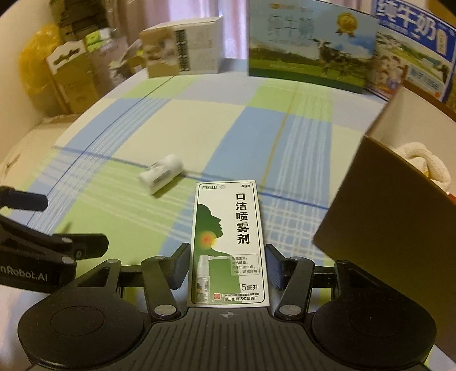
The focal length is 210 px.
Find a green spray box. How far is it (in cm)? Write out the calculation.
Location: (228, 237)
Endpoints: (190, 244), (263, 243)
Span in the image = √((263 - 190)² + (244 - 243)²) = 73 px
True span ≈ 4.8 cm
Depth = focal length · true span / span in the image = 210 · 4.8 / 73 = 13.8 cm
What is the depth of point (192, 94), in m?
0.38
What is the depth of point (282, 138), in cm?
27.8
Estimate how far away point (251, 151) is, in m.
0.26
